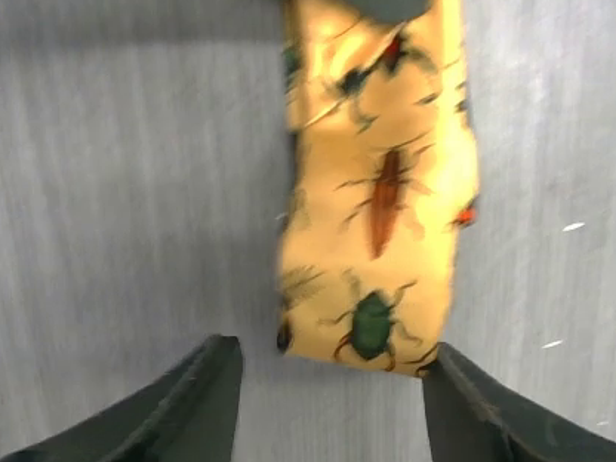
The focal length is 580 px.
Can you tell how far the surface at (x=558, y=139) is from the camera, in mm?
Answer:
148
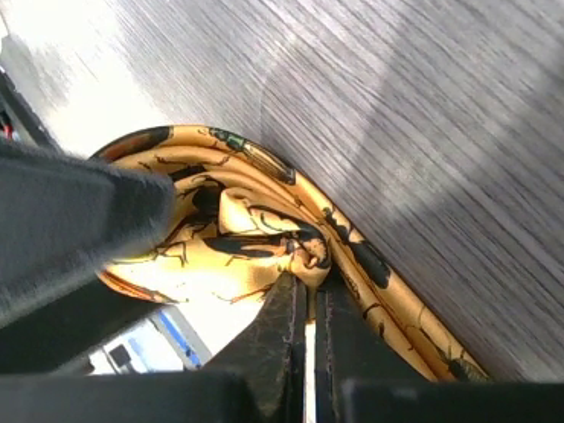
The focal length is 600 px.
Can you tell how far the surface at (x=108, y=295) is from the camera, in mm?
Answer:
175
